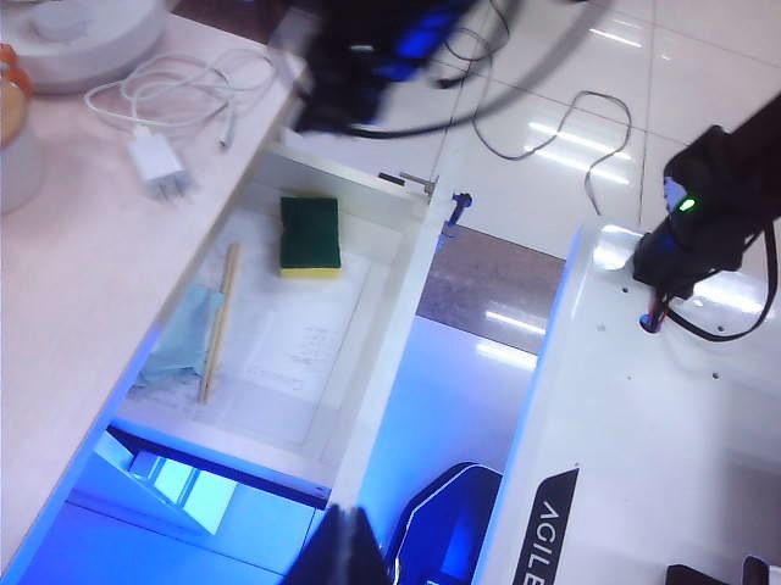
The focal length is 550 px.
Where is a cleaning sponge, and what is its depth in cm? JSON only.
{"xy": [311, 235], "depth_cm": 67.2}
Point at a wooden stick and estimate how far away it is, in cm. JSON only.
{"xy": [221, 319], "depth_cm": 61.9}
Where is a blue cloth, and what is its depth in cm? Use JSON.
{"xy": [184, 335], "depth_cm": 58.2}
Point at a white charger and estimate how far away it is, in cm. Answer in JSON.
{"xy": [160, 165], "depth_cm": 47.8}
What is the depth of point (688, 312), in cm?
52.2
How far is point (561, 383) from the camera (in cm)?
46.5
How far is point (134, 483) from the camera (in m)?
0.595
